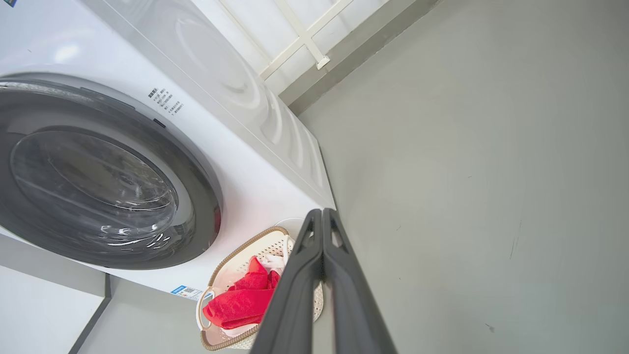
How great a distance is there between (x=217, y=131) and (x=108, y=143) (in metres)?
0.19

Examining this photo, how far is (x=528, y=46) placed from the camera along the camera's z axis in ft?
1.80

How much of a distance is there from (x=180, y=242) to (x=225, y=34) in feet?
3.21

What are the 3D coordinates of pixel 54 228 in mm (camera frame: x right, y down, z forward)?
(-582, 121, 522)

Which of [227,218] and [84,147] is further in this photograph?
[227,218]

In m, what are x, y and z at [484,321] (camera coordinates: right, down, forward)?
(0.247, 0.211, 0.339)

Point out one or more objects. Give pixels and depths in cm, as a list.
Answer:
- basket (231, 263): 64.3 cm

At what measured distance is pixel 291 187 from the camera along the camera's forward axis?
52.4 cm

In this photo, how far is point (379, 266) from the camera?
1.618ft

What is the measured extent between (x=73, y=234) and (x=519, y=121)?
3.274 feet

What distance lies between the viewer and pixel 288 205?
0.56 meters

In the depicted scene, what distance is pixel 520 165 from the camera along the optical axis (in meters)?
0.43

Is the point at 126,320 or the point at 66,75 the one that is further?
the point at 126,320

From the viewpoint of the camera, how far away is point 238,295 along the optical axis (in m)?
0.51

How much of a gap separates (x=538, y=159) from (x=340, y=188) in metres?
0.44

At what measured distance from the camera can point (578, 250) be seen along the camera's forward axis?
12.36 inches

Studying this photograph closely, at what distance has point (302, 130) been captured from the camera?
0.82 metres

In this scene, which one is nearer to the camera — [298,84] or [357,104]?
[357,104]
